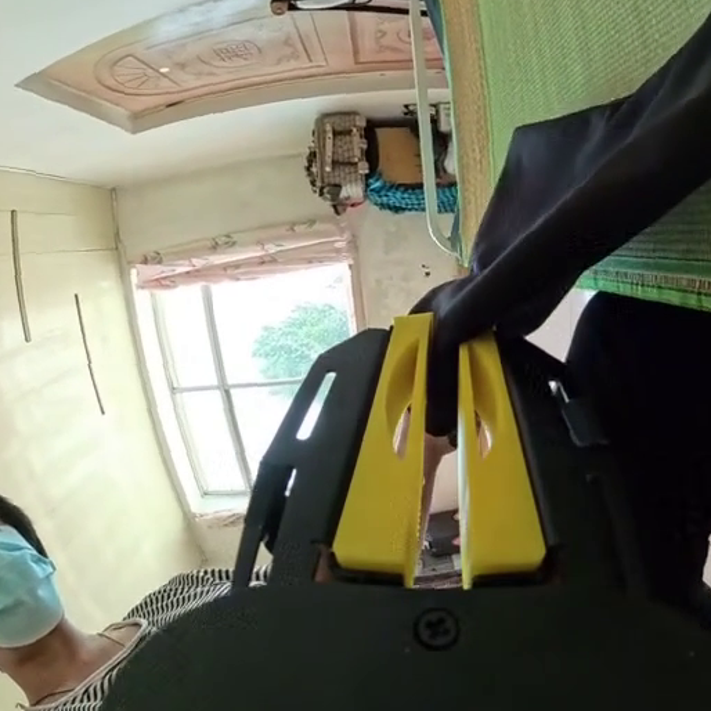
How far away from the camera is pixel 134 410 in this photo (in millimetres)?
3859

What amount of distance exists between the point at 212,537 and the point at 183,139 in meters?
4.174

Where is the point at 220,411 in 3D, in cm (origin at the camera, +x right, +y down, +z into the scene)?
(-148.8, 60.9, 419.1)

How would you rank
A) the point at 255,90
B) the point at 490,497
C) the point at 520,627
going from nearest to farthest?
the point at 520,627
the point at 490,497
the point at 255,90

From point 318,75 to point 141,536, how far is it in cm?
426.4

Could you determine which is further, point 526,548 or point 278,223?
point 278,223

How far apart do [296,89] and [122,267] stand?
2.728m

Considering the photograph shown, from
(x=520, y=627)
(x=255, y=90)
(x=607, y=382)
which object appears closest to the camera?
(x=520, y=627)

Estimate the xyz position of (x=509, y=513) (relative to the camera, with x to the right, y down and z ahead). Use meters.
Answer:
(0.027, 0.030, 0.064)

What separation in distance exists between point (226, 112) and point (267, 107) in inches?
10.83

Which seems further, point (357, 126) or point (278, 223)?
point (278, 223)

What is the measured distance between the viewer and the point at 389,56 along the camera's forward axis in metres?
1.773

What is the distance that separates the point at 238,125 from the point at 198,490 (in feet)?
12.750

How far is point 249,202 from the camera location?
3.398m

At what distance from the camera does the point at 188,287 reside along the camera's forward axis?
12.087ft

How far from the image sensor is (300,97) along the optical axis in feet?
6.903

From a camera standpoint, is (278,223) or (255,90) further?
(278,223)

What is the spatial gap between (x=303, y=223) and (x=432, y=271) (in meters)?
1.252

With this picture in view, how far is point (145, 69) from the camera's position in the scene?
62.60 inches

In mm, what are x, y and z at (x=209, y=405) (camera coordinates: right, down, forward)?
(-1612, 552, 4183)

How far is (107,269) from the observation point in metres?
3.523

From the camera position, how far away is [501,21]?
537 mm

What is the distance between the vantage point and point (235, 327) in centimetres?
390.6
